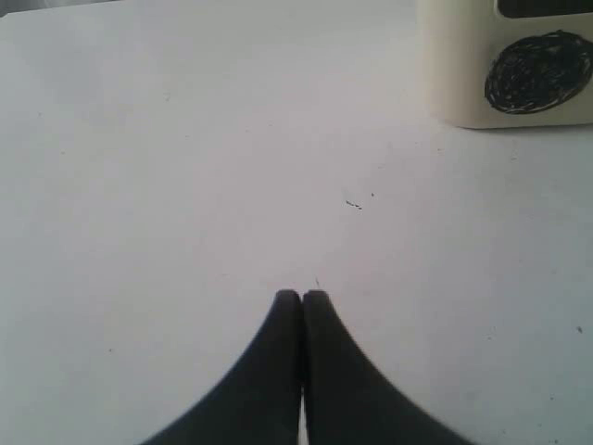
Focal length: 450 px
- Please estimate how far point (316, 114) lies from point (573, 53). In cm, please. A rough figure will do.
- Approximately 13 cm.
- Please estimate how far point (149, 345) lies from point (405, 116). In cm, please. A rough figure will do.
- Approximately 18 cm.
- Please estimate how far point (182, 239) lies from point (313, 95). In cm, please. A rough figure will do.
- Approximately 12 cm.
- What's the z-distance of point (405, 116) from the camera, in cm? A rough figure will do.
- It's about 26 cm away.
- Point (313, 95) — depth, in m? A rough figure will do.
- It's 0.28 m away.
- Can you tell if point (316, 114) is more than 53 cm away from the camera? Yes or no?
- No.
